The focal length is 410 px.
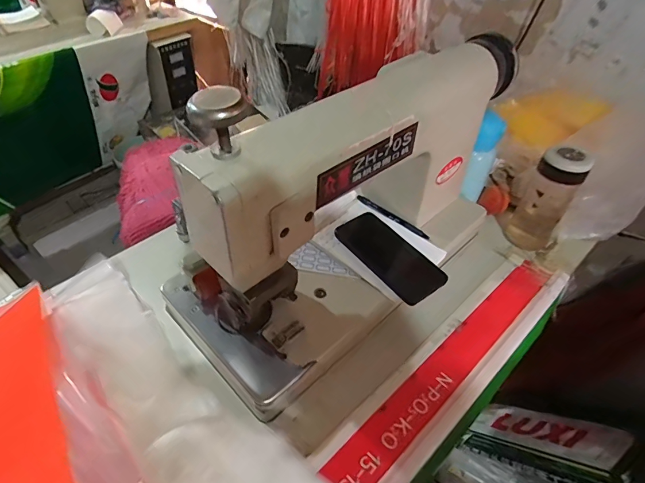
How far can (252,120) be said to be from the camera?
1497 millimetres

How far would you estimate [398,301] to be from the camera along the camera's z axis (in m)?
0.556

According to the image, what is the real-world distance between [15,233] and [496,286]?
1683 mm

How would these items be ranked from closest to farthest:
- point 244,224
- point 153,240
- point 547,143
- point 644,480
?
1. point 244,224
2. point 153,240
3. point 644,480
4. point 547,143

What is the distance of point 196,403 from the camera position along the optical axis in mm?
482

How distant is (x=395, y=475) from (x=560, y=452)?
64.0 cm

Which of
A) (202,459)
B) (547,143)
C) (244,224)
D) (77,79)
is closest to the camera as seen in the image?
(202,459)

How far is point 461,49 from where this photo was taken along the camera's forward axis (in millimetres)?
579

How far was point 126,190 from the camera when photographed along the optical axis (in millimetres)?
1039

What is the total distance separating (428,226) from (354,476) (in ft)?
1.189

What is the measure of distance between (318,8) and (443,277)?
104.2 centimetres

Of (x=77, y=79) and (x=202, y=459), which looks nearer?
(x=202, y=459)

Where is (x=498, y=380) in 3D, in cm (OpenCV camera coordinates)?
(23.2, 18.5, 56.3)

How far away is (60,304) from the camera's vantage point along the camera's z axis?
48.7cm

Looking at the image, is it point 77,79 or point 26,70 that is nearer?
point 26,70

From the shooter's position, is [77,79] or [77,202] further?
[77,202]

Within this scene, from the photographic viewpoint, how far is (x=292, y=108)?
153.8 cm

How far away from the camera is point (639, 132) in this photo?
0.797 metres

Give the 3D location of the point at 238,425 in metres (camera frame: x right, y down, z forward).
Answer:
(-0.063, 0.138, 0.299)

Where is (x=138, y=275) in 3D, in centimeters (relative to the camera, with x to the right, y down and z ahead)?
(-29.5, 5.4, 62.5)

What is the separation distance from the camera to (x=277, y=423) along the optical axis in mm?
484

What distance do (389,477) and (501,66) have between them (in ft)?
1.822

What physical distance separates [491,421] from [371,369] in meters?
0.728
